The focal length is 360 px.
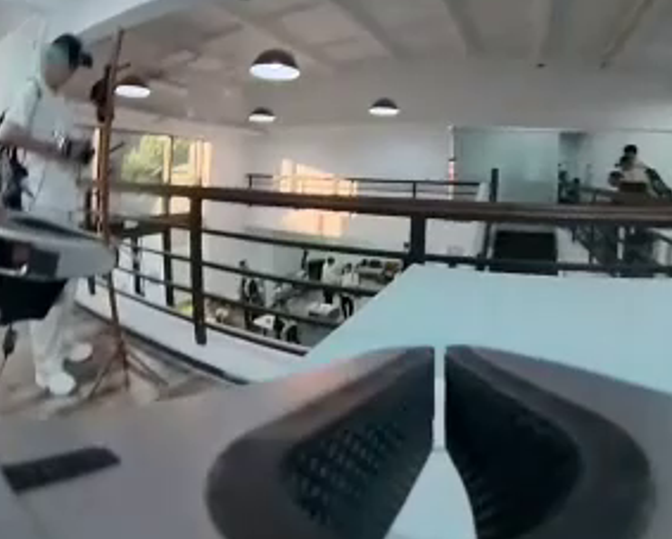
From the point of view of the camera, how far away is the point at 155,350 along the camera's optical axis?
222.3 cm

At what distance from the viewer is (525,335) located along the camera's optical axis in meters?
0.72

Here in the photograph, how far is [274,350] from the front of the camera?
2.08 meters

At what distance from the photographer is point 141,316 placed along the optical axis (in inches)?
96.90

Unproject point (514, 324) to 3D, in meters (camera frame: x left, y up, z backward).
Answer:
(-0.400, -0.143, -0.780)

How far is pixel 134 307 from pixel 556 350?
268.4 cm

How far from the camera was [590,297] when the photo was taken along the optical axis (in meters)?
0.87

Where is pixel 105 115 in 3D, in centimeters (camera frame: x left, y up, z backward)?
(115.5, 66.3, -158.6)

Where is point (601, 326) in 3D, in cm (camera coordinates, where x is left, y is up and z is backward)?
(-59.3, -16.6, -70.0)

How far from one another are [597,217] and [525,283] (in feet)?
1.28

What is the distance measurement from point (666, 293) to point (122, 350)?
2.39m

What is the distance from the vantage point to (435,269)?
1.27 meters

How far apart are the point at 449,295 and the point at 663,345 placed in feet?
1.84

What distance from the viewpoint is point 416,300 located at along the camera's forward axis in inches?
38.71

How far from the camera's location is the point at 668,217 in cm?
92.6

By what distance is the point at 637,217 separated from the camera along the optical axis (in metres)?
0.98
